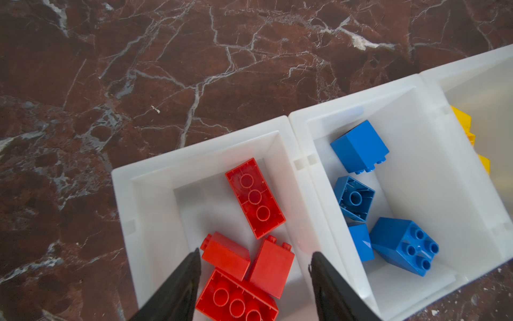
When the white plastic bin located at [424, 192] is dragged toward the photo's centre, which side of it trails, right or left?
=> Right.
If the box drawn around the red lego located at [260, 209] is expanded until it covers the blue lego located at [360, 149] too, which vertical edge of the box stays where it was, the left or right one?
=> Left.
If the photo were rotated a quarter turn counterclockwise, would the blue lego located at [360, 149] end up nearer the bottom or top?
=> Top.
When adding a border on one side to centre the white plastic bin located at [424, 192], which side is left without a border, right or left?
=> Left.
